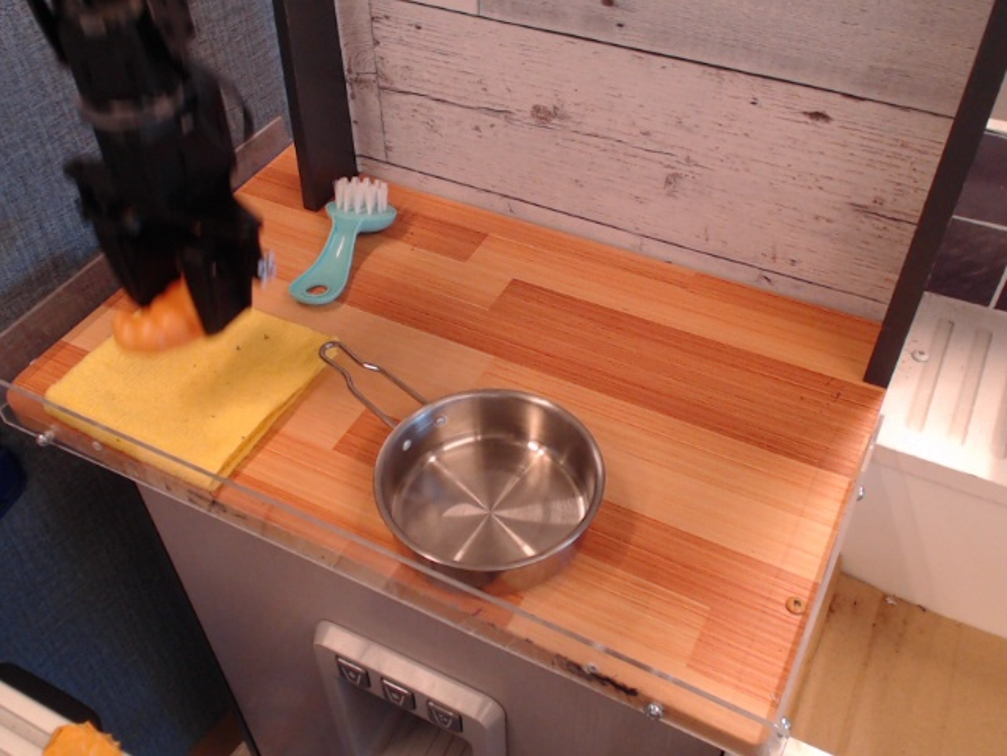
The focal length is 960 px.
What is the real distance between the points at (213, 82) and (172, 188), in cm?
4.6
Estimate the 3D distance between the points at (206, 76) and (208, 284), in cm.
8.4
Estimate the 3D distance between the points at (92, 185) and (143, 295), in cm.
5.6
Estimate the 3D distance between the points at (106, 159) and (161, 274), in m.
0.072
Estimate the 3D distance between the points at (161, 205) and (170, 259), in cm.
6.4
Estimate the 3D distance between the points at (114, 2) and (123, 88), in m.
0.030
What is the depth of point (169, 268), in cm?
44.9
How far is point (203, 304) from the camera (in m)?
0.413
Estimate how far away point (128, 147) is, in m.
0.374
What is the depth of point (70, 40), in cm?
34.5
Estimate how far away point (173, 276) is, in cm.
45.4
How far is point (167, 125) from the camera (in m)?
0.376
